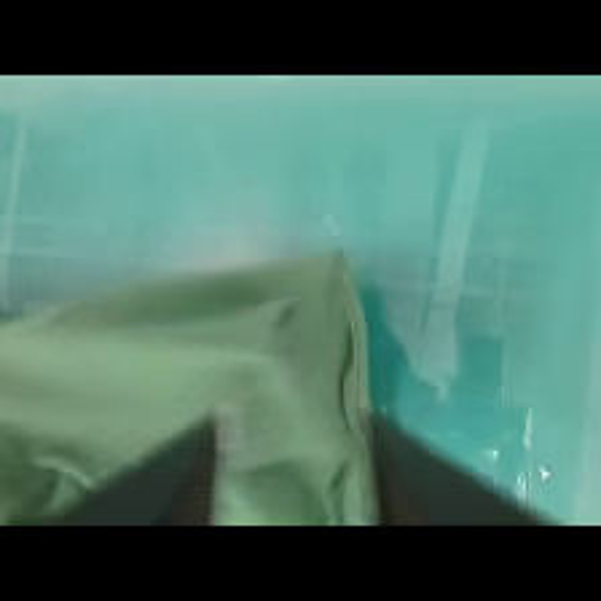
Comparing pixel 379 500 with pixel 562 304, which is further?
pixel 562 304

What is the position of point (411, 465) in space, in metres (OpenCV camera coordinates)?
(0.032, 0.028, 0.129)

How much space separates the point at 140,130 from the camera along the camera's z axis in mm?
374

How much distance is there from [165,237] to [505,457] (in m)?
0.221

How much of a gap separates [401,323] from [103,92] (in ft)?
0.764

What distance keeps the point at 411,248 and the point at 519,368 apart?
0.081m

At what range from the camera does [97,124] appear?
0.383 m

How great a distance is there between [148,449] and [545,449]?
201mm

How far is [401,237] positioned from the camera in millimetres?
325

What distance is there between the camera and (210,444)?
0.145 m

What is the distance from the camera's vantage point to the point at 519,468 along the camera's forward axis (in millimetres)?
303

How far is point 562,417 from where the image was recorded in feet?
0.983

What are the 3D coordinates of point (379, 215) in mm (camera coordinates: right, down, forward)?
(64, -63, 329)

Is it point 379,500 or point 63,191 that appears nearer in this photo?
point 379,500

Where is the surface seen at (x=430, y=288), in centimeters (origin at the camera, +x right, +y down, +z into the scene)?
(8.8, -2.4, 31.9)

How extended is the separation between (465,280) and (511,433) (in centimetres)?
8.0

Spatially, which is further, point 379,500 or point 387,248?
point 387,248

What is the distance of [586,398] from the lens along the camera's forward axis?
0.297 metres

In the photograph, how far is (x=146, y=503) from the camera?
0.111 m

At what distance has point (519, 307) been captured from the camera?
308 millimetres

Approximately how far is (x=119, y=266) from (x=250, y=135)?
11.0 centimetres
